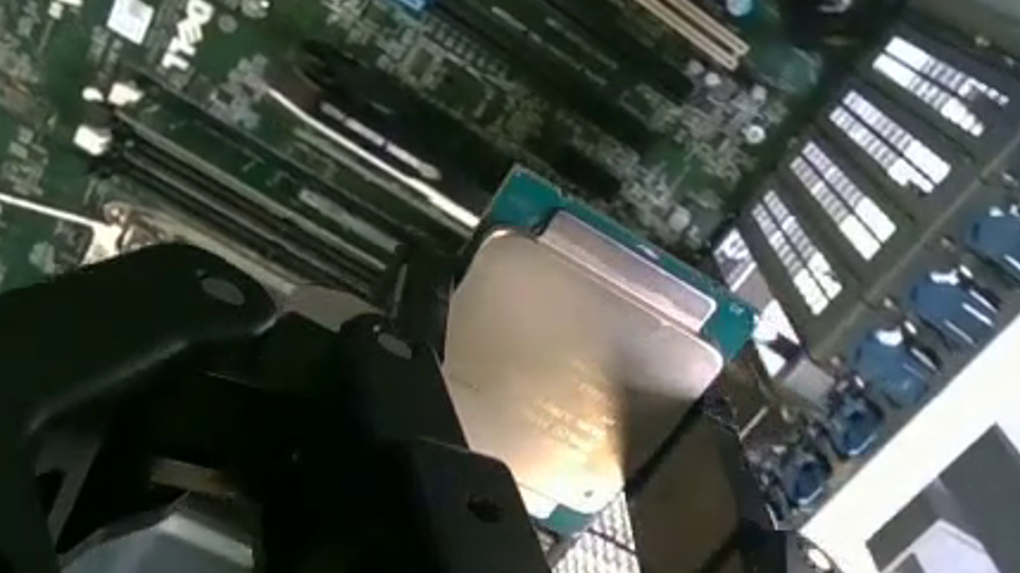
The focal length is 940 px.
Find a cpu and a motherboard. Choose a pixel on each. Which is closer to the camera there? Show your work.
Cpu: pixel (578, 362), depth ≈ 14.5 cm
Motherboard: pixel (243, 43), depth ≈ 31.5 cm
Compare the depths: 14.5 < 31.5
Answer: cpu
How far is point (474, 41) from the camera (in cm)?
31.6
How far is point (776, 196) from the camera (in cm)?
32.5
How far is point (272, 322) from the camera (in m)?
0.11
